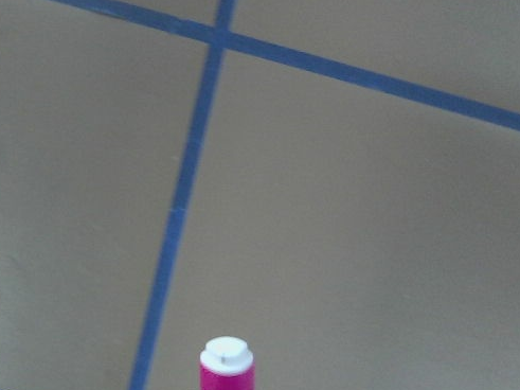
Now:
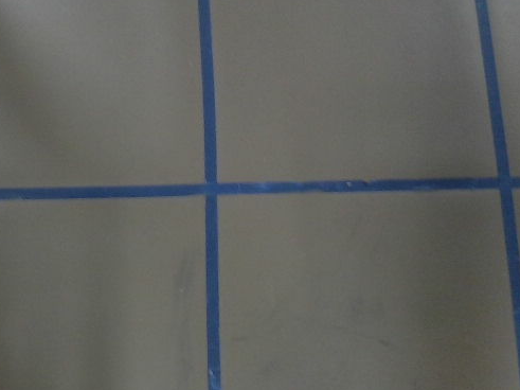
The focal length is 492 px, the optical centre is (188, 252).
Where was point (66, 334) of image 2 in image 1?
out of view
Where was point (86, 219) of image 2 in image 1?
out of view
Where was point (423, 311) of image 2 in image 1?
[53, 173]
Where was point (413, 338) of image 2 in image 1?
[29, 203]
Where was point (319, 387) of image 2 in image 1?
out of view
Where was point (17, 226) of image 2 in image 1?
out of view
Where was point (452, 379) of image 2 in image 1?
[62, 267]
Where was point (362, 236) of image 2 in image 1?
[6, 55]
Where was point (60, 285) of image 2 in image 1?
out of view
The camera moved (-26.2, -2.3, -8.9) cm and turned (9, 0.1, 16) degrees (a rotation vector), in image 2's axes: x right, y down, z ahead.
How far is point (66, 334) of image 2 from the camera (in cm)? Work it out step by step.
Same point in image 1: out of view, so can't triangulate
Depth by eye ~ 37.1 cm
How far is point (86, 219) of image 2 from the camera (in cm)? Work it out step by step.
Same point in image 1: out of view, so can't triangulate
Depth by eye ~ 38.3 cm
